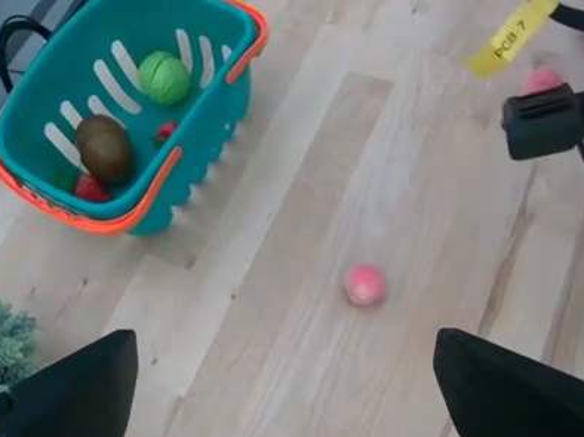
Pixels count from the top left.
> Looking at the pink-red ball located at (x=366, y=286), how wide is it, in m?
0.031 m
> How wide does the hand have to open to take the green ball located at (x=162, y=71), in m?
0.052 m
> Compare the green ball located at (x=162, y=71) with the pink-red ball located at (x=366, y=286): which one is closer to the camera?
the pink-red ball
